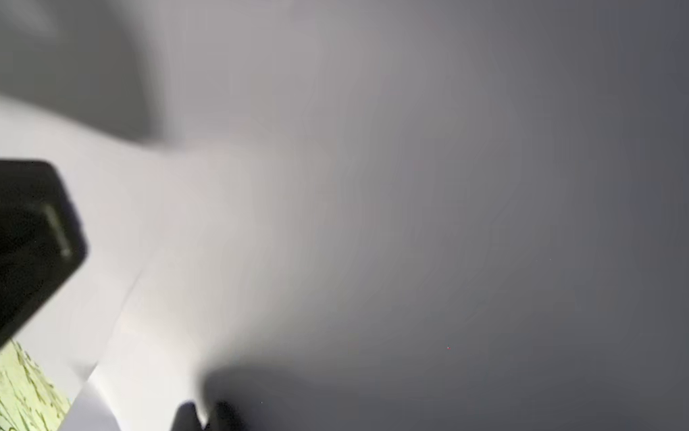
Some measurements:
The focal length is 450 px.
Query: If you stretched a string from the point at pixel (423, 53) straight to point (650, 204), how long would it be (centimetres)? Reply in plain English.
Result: Around 2.1cm.
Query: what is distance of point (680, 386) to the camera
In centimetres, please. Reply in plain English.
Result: I'd estimate 5.0cm.
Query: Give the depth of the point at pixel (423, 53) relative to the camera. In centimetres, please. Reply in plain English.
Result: It's about 4.6cm away.
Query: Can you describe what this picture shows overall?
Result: Most of the view is a plain, smooth grey-white surface with soft shadows across it. Dark parts poke in at the left edge and along the bottom, and a patch of yellow-green textured material shows in the bottom left corner.
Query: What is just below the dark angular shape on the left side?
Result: A yellow-green textured patch
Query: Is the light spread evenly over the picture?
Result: No, it is brighter toward the lower left and fades to darker grey on the right.
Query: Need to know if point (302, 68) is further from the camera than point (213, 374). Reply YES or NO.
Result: NO
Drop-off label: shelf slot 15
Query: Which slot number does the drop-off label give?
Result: Slot 15
